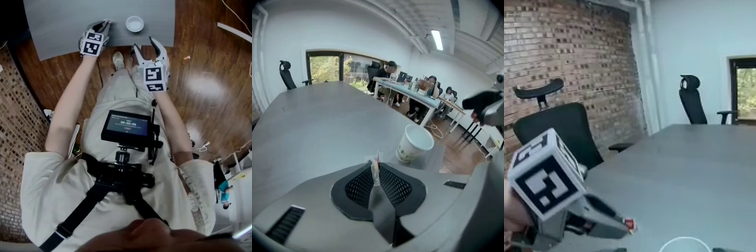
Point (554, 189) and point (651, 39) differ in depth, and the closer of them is point (554, 189).
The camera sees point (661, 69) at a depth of 2437 millimetres.
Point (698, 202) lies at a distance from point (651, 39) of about 2435 millimetres.
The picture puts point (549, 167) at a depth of 162 millimetres.
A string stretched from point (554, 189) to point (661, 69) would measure 2500 millimetres.
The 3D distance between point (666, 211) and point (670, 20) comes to 2504 millimetres.
